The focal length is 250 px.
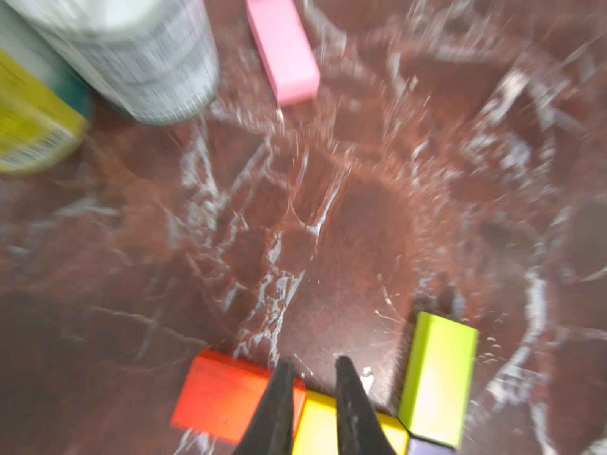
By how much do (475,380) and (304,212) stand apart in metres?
0.15

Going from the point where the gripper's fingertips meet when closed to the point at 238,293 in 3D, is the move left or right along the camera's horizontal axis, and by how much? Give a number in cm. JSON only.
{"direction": "left", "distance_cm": 4.2}

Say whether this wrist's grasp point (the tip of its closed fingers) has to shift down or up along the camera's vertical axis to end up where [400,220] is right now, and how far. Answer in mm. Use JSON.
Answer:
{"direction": "up", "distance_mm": 54}

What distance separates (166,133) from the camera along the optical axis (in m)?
0.16

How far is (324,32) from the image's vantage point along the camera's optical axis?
0.18 metres

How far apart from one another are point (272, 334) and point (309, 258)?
47 millimetres

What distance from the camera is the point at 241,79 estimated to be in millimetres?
169

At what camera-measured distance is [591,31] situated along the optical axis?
0.21m

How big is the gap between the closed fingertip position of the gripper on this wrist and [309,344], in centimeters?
5.7

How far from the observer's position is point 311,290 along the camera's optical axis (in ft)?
0.51

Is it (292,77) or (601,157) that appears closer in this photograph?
(292,77)

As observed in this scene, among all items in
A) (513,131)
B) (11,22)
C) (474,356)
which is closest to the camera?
(11,22)

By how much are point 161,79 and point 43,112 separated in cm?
5.8

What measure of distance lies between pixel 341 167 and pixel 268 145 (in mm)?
49

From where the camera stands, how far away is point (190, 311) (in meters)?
0.15

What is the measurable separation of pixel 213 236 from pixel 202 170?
0.04 metres

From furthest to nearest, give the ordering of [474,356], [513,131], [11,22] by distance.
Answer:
[513,131]
[474,356]
[11,22]

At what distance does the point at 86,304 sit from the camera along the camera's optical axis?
141 mm

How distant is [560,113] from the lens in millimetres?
197

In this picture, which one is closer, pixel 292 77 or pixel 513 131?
pixel 292 77

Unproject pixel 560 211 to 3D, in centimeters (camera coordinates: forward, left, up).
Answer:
(18.4, -19.5, 1.2)

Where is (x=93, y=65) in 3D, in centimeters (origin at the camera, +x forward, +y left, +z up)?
(11.4, 9.0, 6.6)

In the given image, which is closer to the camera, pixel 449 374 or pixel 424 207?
pixel 449 374

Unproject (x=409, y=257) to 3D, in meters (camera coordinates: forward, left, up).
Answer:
(0.165, -0.070, -0.019)

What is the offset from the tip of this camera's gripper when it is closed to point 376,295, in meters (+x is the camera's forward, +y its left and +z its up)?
(0.064, -0.042, 0.010)

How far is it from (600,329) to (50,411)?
1.126ft

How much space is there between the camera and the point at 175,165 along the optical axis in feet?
0.51
